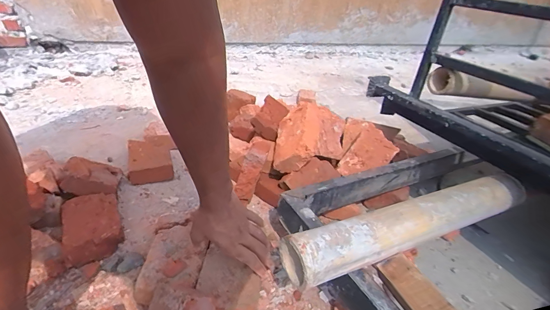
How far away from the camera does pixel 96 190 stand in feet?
2.315

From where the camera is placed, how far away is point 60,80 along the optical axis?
1304mm

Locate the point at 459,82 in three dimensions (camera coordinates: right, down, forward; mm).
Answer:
(419, -164, 723)

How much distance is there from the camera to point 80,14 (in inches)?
56.73

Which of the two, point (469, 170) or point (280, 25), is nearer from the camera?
point (469, 170)

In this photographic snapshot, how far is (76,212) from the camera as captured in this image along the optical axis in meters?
0.658

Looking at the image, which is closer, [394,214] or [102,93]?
[394,214]

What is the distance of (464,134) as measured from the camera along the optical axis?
2.208 feet

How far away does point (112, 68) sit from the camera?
1443 mm

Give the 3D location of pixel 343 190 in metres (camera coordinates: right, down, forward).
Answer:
(0.149, 0.077, 0.693)

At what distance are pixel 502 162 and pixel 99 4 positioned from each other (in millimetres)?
1647

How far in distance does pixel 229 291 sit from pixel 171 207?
0.314 metres

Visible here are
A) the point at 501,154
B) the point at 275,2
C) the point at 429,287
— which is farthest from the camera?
the point at 275,2

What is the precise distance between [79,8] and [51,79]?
380mm

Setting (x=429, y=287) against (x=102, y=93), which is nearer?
(x=429, y=287)

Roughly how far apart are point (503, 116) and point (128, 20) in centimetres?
93.2

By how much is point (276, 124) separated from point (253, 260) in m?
0.405

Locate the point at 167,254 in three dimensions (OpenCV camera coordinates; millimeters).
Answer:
(-198, 183, 586)

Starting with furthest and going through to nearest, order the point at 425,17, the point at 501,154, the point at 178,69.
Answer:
the point at 425,17, the point at 501,154, the point at 178,69

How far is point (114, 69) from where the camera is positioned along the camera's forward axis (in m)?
1.443

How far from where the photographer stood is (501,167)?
2.235ft

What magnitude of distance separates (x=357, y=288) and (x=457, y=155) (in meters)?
0.618

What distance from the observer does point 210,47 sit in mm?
294
